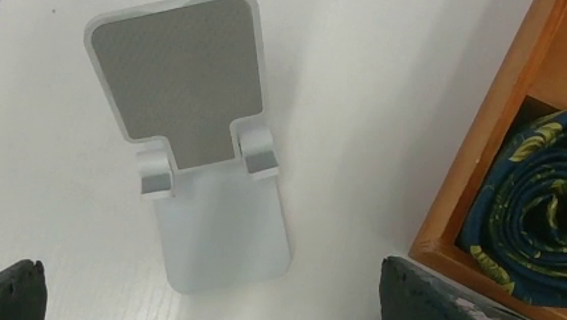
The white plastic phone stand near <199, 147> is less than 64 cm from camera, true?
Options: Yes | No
Yes
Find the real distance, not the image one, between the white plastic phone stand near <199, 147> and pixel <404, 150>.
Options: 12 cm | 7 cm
12 cm
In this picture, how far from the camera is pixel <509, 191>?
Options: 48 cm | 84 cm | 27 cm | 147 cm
27 cm
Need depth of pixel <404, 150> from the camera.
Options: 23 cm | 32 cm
32 cm
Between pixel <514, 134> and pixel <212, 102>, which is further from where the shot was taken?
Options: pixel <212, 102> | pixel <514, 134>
pixel <514, 134>
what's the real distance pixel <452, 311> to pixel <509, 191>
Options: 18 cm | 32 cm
18 cm
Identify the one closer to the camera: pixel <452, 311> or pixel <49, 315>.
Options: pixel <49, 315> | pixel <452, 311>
pixel <452, 311>
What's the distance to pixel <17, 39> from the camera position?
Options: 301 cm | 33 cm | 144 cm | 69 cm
33 cm
